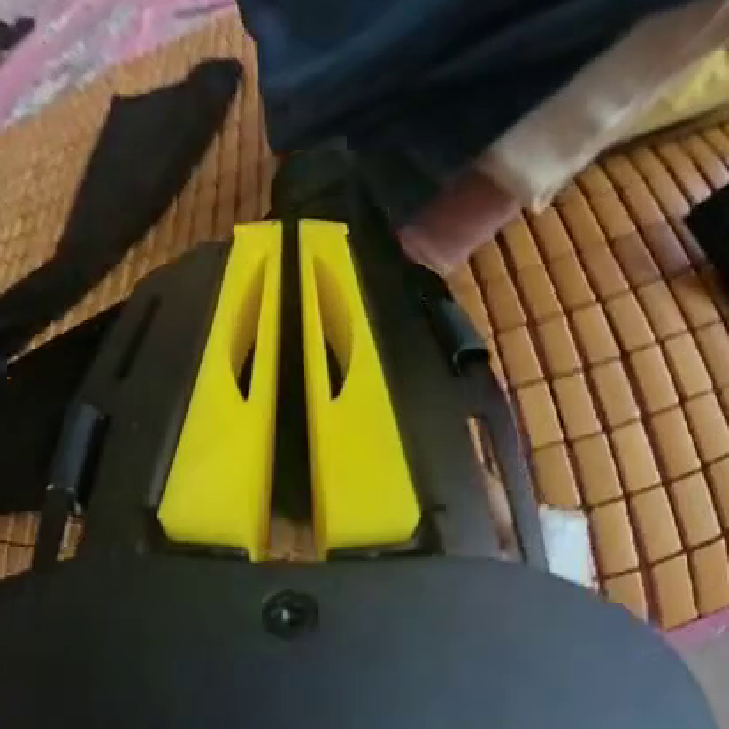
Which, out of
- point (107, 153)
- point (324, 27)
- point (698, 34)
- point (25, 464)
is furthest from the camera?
point (107, 153)

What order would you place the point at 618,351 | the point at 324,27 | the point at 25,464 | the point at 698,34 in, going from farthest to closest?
the point at 25,464
the point at 618,351
the point at 324,27
the point at 698,34

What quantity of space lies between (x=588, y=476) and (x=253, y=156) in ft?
1.59

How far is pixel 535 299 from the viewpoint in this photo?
0.38 meters

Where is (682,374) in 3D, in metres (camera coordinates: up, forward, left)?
(-0.019, 0.326, -0.227)

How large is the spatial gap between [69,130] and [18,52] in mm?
912

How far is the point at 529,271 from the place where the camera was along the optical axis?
392 millimetres

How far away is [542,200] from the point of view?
0.30m

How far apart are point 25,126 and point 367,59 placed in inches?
39.62

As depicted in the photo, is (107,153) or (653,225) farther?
(107,153)

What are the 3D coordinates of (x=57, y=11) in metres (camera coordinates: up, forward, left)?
(1.197, 1.215, 1.084)

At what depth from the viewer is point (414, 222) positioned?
35.4 centimetres

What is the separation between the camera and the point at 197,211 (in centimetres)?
53.8

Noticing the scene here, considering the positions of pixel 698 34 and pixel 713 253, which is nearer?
pixel 698 34

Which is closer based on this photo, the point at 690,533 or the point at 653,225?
the point at 690,533

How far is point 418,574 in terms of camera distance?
0.06 metres

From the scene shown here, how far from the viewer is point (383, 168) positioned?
30.8 cm

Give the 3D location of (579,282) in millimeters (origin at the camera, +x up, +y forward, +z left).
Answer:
(57, 375, -171)

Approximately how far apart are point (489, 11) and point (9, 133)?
3.723 feet

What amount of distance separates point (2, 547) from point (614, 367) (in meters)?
0.59

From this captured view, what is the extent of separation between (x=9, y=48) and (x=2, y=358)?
147.8 cm

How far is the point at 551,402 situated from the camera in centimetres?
35.3

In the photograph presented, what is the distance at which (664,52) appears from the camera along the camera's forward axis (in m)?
0.22
